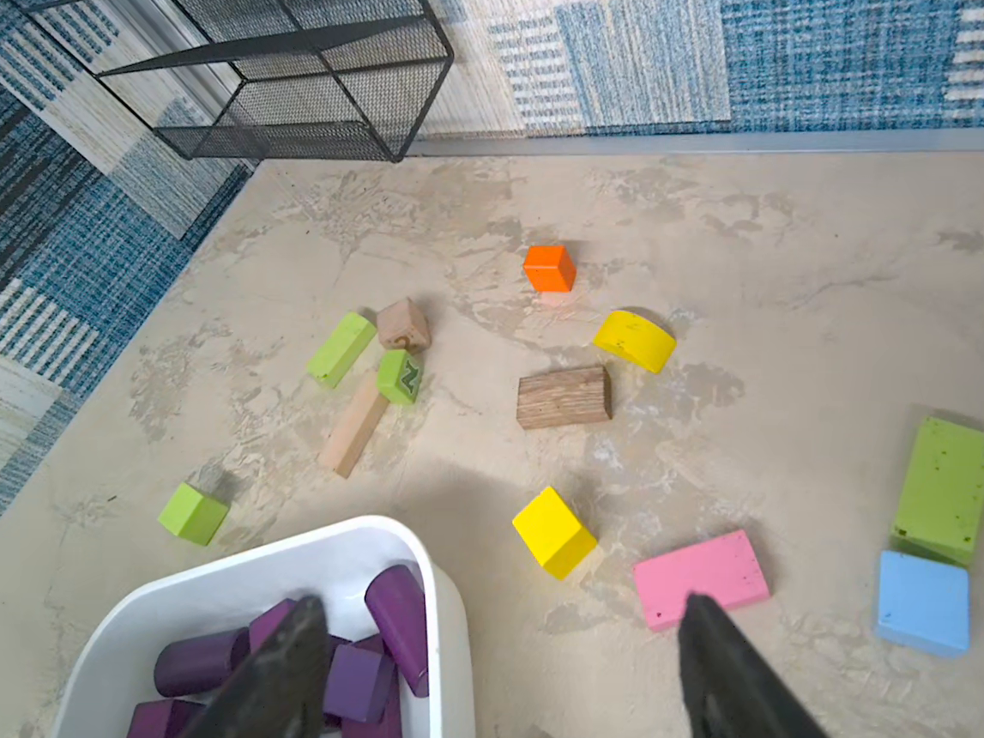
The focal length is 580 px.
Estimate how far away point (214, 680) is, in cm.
35.8
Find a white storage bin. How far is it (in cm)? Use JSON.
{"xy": [328, 563], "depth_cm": 35.2}
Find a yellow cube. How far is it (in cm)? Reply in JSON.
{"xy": [556, 535], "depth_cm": 31.4}
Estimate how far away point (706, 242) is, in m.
0.417
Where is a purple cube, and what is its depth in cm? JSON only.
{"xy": [162, 721], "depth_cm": 34.9}
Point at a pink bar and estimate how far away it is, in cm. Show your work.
Pixel: (716, 566)
Edges: (641, 601), (758, 563)
Size in pixels = √((758 - 641)² + (601 - 563)²) = 123 px
Actual size ≈ 6.0 cm
Depth = focal length × actual size / size in pixels = 580 × 6.0 / 123 = 28.3 cm
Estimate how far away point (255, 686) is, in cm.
7.6
